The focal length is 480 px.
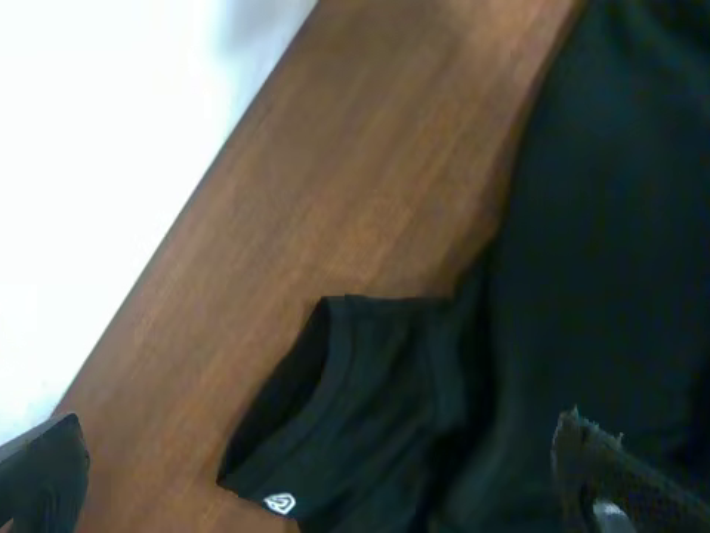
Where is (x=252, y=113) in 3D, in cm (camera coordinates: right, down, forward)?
(-7.8, -11.5, 35.6)

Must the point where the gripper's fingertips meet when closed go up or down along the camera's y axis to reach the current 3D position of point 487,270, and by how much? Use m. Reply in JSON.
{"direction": "up", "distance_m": 0.032}

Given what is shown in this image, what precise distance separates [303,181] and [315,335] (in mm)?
108

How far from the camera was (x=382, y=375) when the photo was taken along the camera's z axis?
289 millimetres

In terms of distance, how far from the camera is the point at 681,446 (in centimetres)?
26.1

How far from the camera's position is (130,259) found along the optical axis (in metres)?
0.330

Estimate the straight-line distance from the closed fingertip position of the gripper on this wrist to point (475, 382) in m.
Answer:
0.204

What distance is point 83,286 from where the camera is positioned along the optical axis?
0.994 feet

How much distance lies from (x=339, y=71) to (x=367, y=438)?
0.252 m

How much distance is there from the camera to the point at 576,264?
28.9cm

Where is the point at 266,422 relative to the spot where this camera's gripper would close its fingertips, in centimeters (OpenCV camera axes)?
(-4.8, 6.5, 20.5)

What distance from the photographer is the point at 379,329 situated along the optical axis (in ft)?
0.982

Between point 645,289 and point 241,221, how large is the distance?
255 mm

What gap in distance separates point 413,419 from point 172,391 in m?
0.168

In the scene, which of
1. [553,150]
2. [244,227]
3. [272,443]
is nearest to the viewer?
[272,443]

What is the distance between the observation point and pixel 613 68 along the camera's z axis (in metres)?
0.316

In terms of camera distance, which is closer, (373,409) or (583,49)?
(373,409)

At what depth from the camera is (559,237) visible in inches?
11.64

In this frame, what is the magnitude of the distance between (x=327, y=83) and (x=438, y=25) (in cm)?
8.7

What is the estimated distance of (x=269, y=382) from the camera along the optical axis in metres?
0.316

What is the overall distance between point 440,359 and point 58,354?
254 mm

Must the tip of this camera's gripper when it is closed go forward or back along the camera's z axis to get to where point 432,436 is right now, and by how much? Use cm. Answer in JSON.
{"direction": "forward", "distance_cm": 18.4}

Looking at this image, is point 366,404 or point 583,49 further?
point 583,49

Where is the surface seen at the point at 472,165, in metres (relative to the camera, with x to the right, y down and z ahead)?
(0.076, -0.066, 0.320)

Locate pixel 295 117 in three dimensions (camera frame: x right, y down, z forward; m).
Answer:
(-0.044, -0.108, 0.349)

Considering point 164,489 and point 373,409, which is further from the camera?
point 164,489

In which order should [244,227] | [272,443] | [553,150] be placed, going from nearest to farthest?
[272,443]
[553,150]
[244,227]
